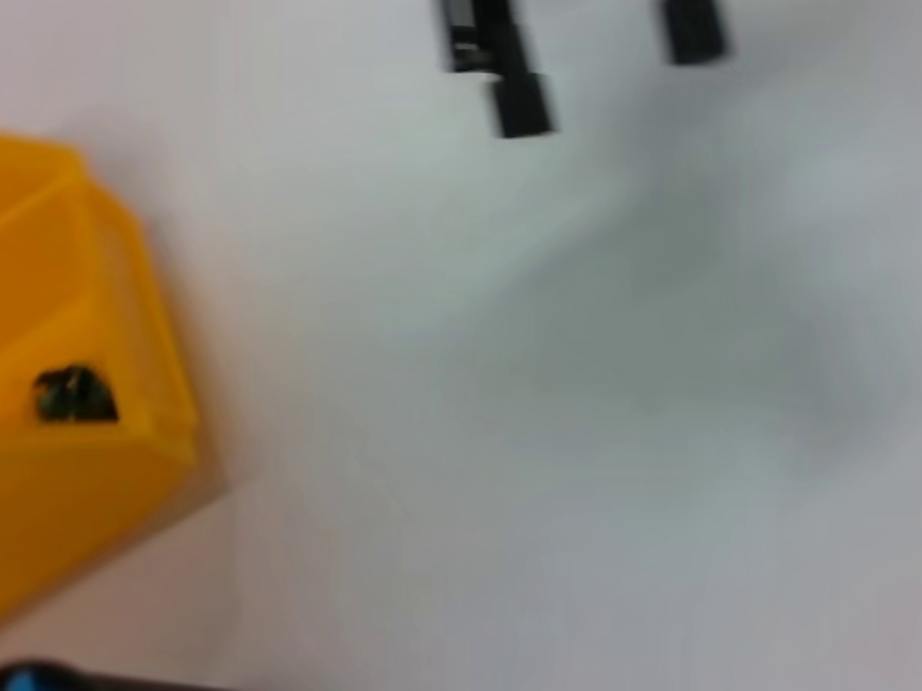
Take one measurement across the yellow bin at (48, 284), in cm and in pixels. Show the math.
Physical size ≈ 16.1 cm
Edges: (67, 151), (67, 573)
Apparent size = 573 - 151 = 422 px
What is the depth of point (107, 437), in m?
0.327
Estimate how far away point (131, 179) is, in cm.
48.5
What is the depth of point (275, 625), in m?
0.358
